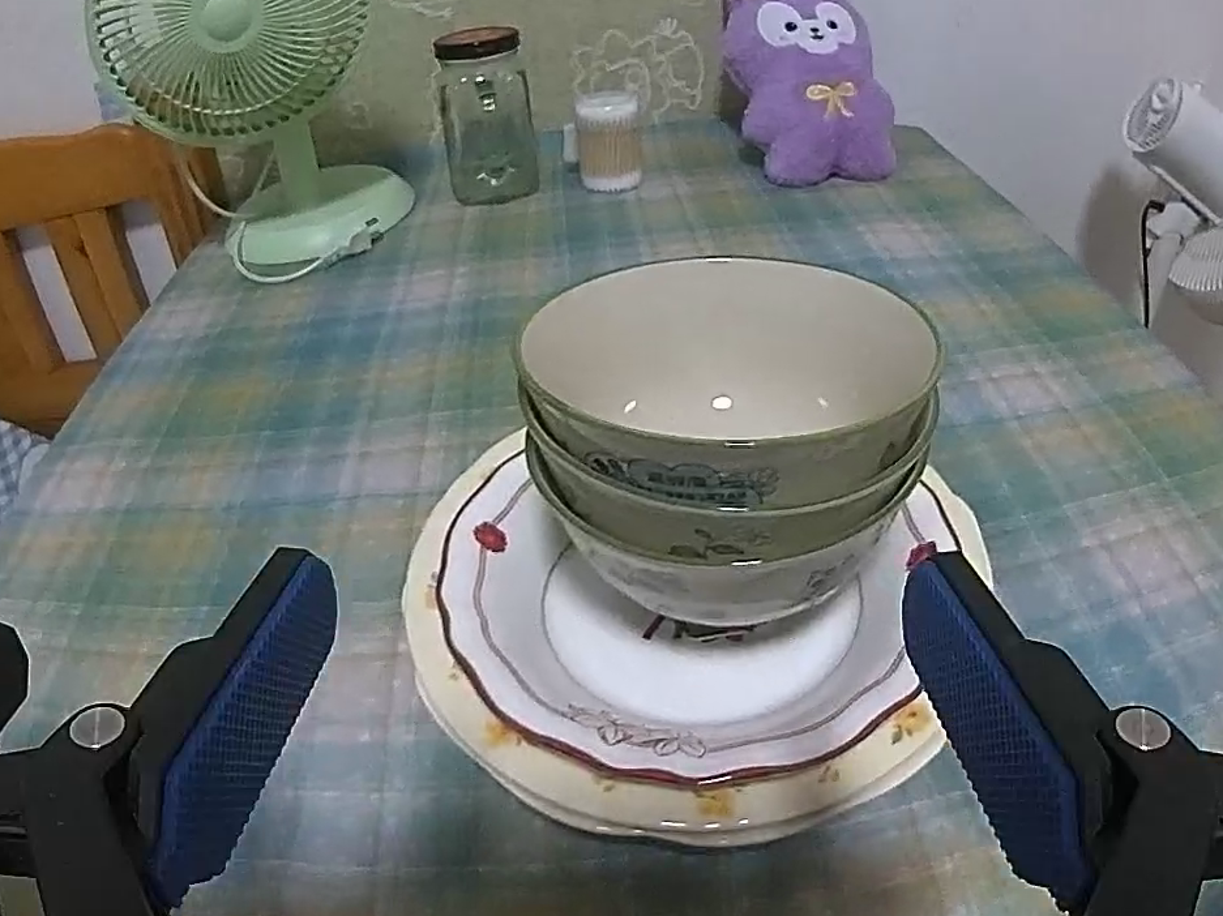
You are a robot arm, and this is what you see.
- Is the cream plate at [786, 758] down or up from the jar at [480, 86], going by the image? Answer in JSON.
- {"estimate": "down"}
- Find the cream plate at [786, 758] in the image. Is the jar to the right or left of it? Answer in JSON.
- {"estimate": "left"}
- Which direction, right or left, gets the purple plush toy over to the jar? Answer in JSON.
- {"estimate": "left"}
- If the robot picked up the jar, would it need to carry it left or right to reach the bowl at [727, 381]? Answer in JSON.
- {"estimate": "right"}
